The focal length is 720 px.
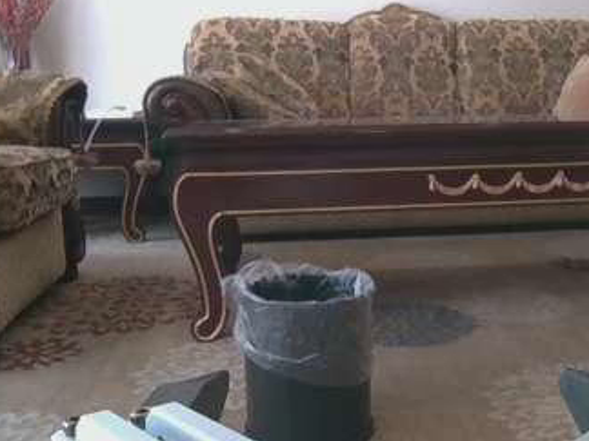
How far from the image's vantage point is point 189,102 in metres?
2.675

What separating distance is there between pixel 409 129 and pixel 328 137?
7.09 inches

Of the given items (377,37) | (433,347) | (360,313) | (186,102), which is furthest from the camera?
(377,37)

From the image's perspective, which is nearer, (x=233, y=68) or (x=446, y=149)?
(x=446, y=149)

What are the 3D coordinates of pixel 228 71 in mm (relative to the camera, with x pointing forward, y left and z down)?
(2810, 254, -580)

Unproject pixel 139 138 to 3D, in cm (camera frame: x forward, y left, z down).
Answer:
(277.4, 58.6, -31.1)

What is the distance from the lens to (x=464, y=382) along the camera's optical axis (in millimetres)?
1367

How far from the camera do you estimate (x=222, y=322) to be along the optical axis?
1.677 m

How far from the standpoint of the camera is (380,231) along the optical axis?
2.821m

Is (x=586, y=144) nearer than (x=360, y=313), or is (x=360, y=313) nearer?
(x=360, y=313)

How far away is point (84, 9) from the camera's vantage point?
3.450 metres

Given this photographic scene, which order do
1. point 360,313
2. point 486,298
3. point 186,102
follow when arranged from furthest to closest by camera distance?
1. point 186,102
2. point 486,298
3. point 360,313

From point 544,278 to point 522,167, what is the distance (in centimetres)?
58.2

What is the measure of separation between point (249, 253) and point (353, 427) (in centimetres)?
147.7

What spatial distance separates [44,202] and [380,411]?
1.006m

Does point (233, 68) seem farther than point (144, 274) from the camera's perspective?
Yes

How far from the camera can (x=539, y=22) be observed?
329.1 cm

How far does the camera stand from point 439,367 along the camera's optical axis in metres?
1.448

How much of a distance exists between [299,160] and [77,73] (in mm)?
2205

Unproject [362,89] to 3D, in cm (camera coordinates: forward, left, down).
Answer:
(325.3, -31.4, -59.9)

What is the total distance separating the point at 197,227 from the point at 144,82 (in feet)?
6.734

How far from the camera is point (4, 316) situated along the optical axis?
66.46 inches

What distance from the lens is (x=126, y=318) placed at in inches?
73.64
